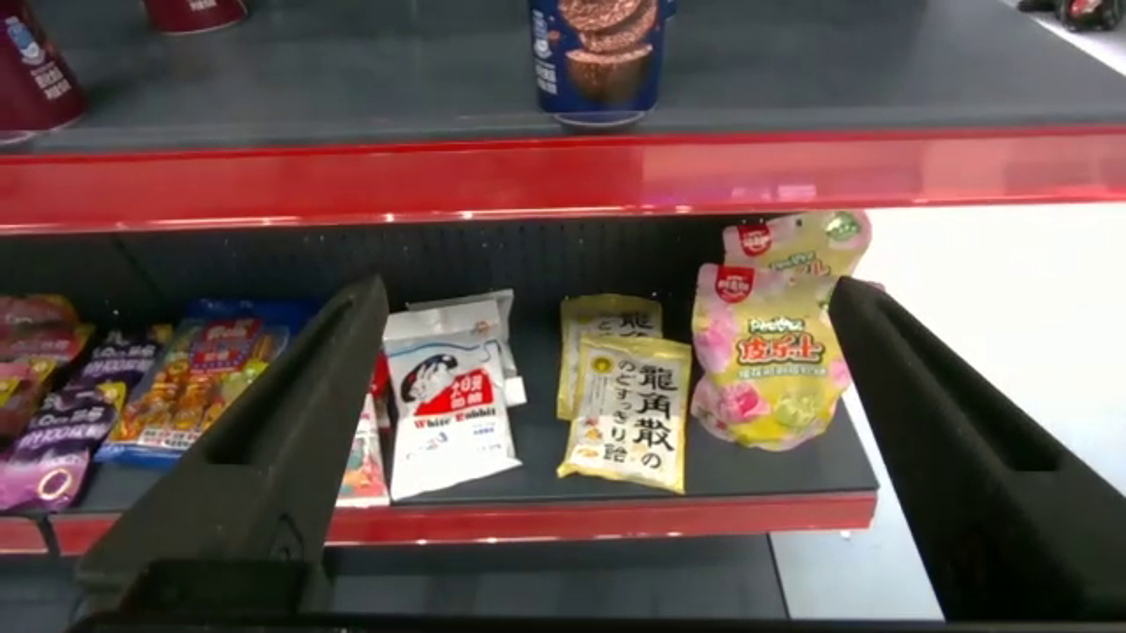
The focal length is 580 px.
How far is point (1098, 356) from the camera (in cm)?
127.1
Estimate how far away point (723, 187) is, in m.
0.283
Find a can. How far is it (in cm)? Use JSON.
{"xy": [595, 36], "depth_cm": 26.1}
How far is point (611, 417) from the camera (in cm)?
62.6
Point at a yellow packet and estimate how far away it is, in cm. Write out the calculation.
Pixel: (636, 370)
Endpoints: (578, 403), (684, 418)
Apparent size = √((684 - 578)² + (418 - 403)²) = 107 px
Real size ≈ 11.8 cm
Distance = focal length × real size / apparent size = 580 × 11.8 / 107 = 64.0 cm
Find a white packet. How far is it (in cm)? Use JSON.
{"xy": [454, 449], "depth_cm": 60.8}
